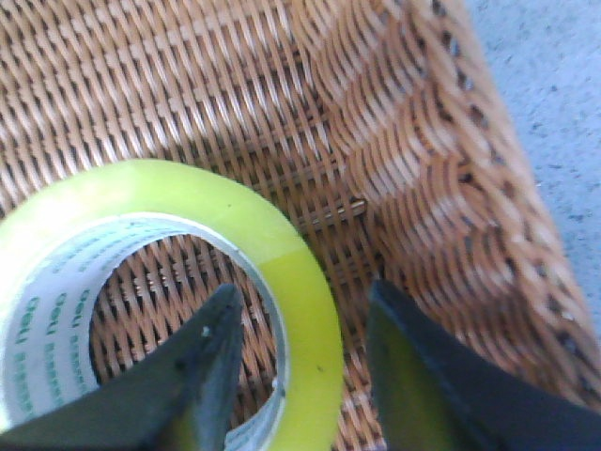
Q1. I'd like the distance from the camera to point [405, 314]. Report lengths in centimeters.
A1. 9.4 centimeters.

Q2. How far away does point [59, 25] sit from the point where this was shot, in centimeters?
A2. 19.0 centimeters.

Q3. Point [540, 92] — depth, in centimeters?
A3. 19.4 centimeters.

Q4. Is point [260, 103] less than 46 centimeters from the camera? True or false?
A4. True.

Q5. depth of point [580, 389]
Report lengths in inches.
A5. 4.2 inches.

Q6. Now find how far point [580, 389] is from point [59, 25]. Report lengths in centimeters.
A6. 21.6 centimeters.

